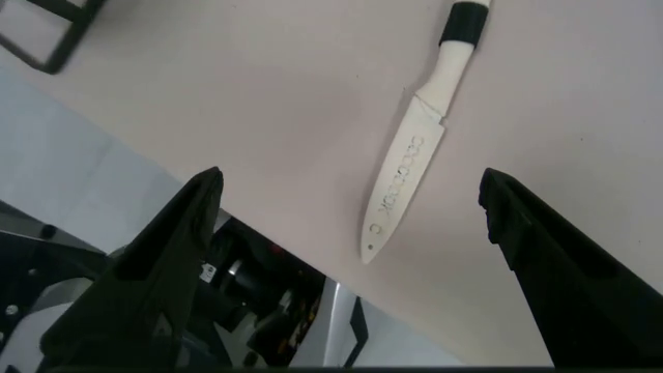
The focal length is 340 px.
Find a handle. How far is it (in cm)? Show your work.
Pixel: (468, 15)
Endpoints: (441, 47), (468, 59)
Size in pixels = √((468 − 441)² + (59 − 47)²) = 30 px
True size ≈ 1.9 cm
Distance from the camera = focal length × true size / size in pixels = 340 × 1.9 / 30 = 21.5 cm
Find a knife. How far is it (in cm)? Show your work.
Pixel: (420, 131)
Endpoints: (401, 120), (440, 137)
Size in pixels = √((440 − 401)² + (137 − 120)²) = 43 px
True size ≈ 2.7 cm
Distance from the camera = focal length × true size / size in pixels = 340 × 2.7 / 43 = 21.3 cm
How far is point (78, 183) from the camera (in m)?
1.082
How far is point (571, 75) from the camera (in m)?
0.206
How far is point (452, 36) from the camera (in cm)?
20.5
